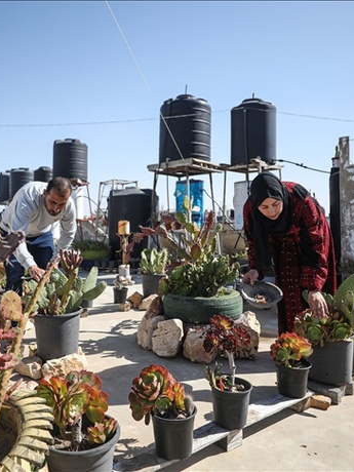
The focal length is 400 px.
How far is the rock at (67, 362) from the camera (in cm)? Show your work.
Edge pixels: (42, 376), (86, 356)
Real span ≈ 34.1 cm
Apparent span = √((86 - 42)² + (376 - 356)²) = 48 px
Distance from the camera = focal length × real span / apparent span = 400 × 34.1 / 48 = 284.2 cm
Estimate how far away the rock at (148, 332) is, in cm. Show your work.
Edge pixels: (160, 315), (145, 350)
Real span ≈ 35.0 cm
Apparent span = √((160 - 145)² + (350 - 315)²) = 38 px
Distance from the camera = focal length × real span / apparent span = 400 × 35.0 / 38 = 368.4 cm
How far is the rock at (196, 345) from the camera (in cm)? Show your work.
Edge pixels: (198, 326), (198, 363)
Real span ≈ 30.3 cm
Apparent span = 363 - 326 = 37 px
Distance from the camera = focal length × real span / apparent span = 400 × 30.3 / 37 = 327.6 cm
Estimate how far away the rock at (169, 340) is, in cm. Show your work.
Edge pixels: (167, 319), (167, 358)
Real span ≈ 32.9 cm
Apparent span = 358 - 319 = 39 px
Distance from the camera = focal length × real span / apparent span = 400 × 32.9 / 39 = 337.4 cm
